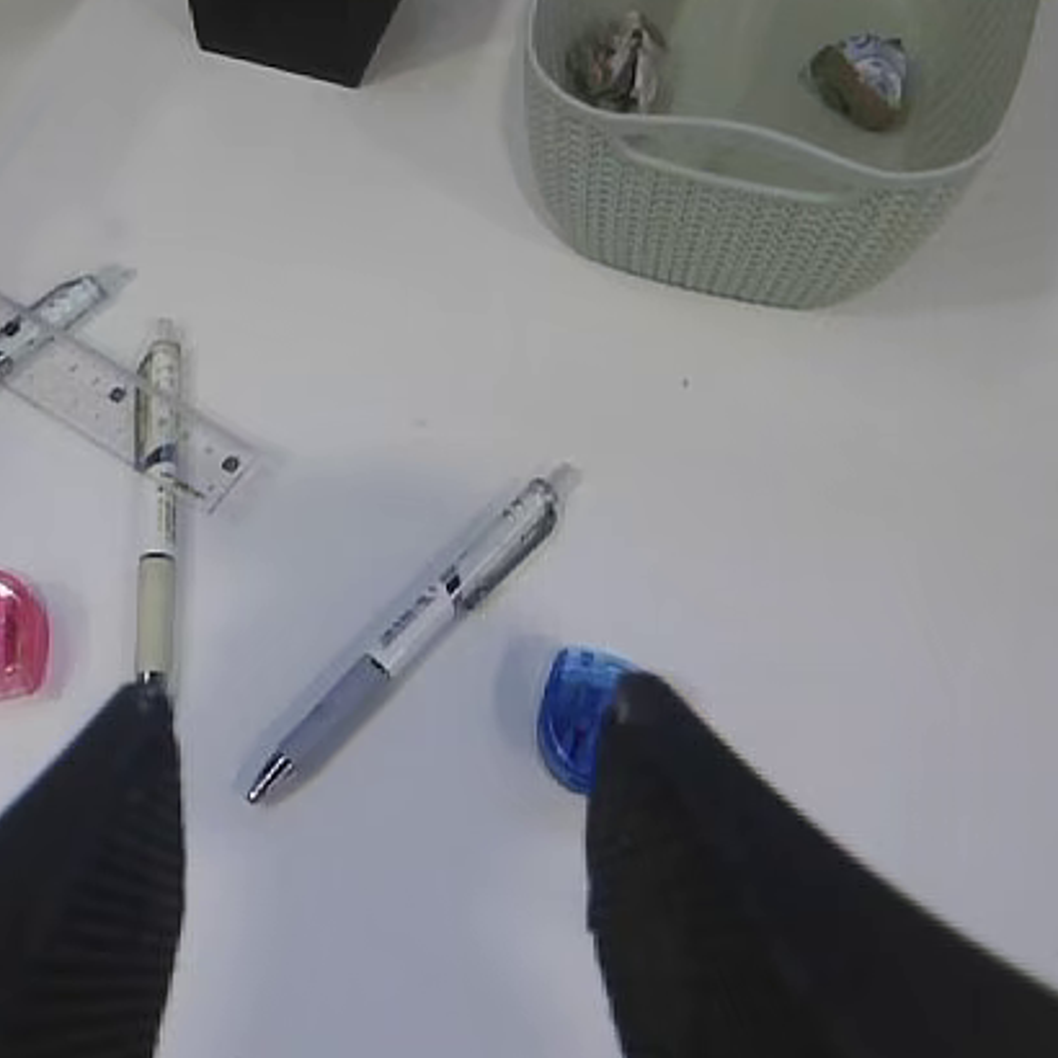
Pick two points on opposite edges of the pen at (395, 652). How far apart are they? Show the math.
Real size ~ 15.1 cm
Endpoints: (249, 801), (571, 474)
Size in the image = sqrt((571 - 249)**2 + (801 - 474)**2) = 459 px
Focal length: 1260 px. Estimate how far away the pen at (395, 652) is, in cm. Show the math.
Distance from the camera = focal length * real size / size in the image = 1260 * 15.1 / 459 = 41.5 cm
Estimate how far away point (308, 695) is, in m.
0.40
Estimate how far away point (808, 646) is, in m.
0.40
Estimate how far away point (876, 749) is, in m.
0.38
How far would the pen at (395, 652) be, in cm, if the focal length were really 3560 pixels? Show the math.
Distance from the camera = focal length * real size / size in the image = 3560 * 15.1 / 459 = 117.1 cm
